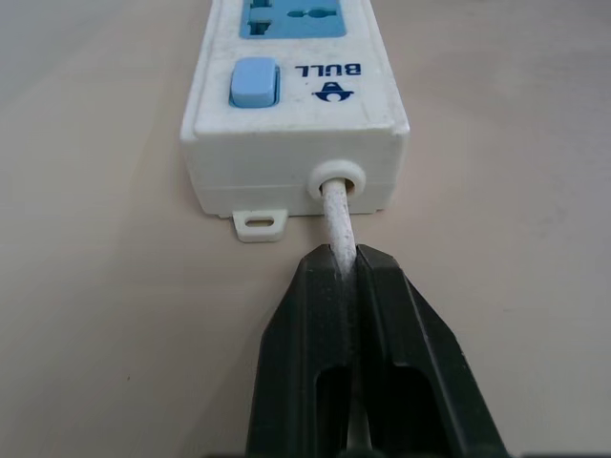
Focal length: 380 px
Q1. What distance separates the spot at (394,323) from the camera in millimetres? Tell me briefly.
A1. Close to 64 millimetres.

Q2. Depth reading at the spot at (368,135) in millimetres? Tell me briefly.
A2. Roughly 94 millimetres.

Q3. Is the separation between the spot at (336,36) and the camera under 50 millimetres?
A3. no

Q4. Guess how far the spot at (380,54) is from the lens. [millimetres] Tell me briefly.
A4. Around 112 millimetres.

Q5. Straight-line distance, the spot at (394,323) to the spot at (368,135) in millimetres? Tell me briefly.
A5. Roughly 49 millimetres.

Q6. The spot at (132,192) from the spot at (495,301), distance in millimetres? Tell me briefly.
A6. Close to 115 millimetres.

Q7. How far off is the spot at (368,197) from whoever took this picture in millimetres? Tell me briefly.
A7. 116 millimetres, roughly.

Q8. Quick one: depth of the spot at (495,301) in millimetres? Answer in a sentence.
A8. The camera is 100 millimetres from the spot at (495,301).

